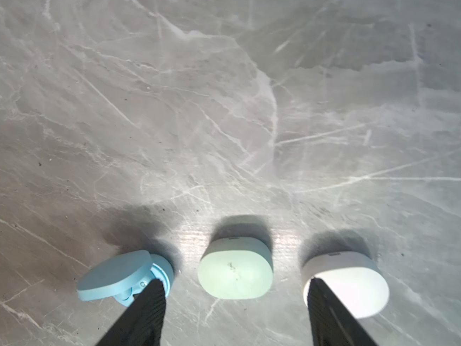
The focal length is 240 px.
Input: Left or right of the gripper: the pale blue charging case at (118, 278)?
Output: left
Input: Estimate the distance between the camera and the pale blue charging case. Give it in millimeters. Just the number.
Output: 171
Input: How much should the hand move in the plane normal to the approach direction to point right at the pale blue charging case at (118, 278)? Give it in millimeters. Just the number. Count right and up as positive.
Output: -83, -64
